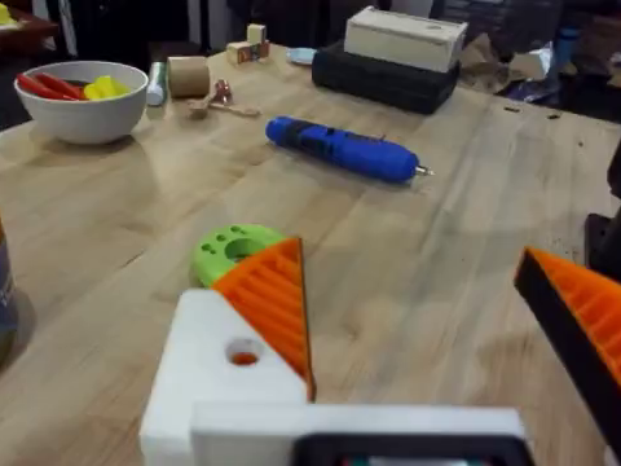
Measured from the camera, point (534,144) is 736 mm away.
From the lens, point (545,158) is about 699 mm away.
The distance between the lens and the blue screwdriver at (346,146) is 583 mm.
Comparing how far point (14,65) and the white bowl at (87,108) are from the camera, the farther is point (14,65).
